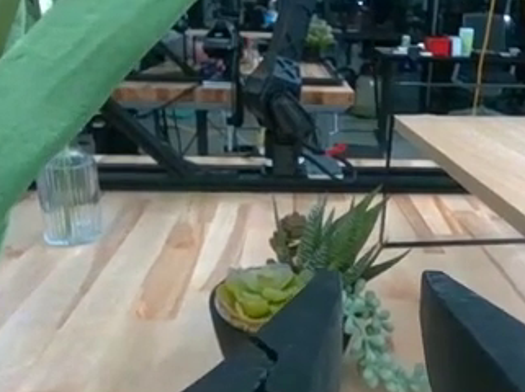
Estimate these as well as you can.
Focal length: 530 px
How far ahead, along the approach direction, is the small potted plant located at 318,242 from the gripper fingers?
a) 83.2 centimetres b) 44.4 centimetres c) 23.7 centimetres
c) 23.7 centimetres
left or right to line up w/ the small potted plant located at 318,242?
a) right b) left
b) left
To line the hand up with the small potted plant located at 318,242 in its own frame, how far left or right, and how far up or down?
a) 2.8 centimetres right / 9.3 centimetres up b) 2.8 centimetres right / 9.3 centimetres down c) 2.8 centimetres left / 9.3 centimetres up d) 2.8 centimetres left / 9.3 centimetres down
d) 2.8 centimetres left / 9.3 centimetres down
